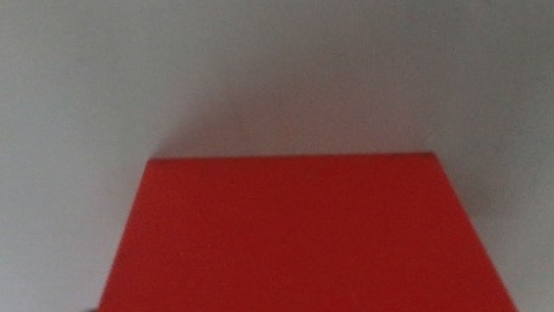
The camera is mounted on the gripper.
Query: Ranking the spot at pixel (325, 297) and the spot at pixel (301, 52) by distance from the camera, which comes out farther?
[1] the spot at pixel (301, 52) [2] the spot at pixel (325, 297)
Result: 1
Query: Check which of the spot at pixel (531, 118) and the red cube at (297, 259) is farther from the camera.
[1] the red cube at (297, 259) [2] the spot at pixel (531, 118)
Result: 2
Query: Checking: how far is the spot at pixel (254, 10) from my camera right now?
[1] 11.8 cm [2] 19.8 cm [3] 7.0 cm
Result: 1
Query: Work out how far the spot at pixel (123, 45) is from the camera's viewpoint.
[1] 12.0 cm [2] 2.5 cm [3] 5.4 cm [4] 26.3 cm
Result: 1
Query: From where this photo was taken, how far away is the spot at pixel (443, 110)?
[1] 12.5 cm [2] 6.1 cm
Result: 1
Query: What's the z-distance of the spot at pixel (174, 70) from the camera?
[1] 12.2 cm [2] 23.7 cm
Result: 1
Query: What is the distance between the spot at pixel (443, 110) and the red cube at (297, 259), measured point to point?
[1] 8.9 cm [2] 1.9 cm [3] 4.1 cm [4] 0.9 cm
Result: 3
